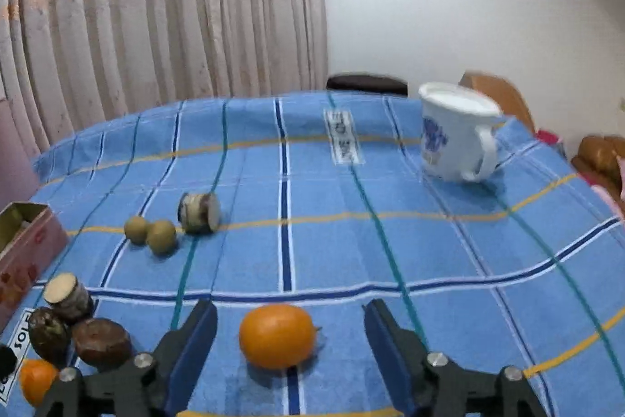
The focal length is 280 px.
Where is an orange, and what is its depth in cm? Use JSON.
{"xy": [277, 342], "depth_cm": 12.7}
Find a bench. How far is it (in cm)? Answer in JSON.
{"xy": [434, 250], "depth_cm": 19.8}
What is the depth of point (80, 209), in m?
0.286
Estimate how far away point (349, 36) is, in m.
1.981
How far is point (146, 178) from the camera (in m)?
0.326
